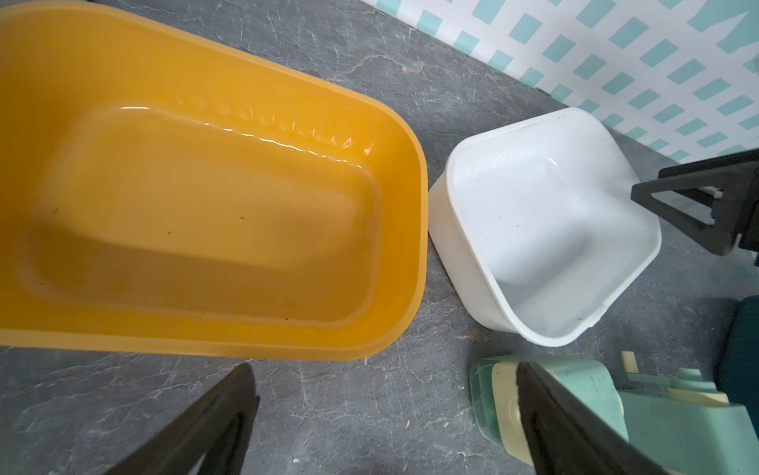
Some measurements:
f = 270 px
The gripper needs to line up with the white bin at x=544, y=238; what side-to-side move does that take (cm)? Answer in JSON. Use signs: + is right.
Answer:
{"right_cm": 18.4}
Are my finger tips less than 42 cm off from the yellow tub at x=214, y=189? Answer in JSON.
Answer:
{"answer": true}
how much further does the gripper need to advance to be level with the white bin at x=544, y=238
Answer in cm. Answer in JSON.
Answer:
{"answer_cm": 20.3}
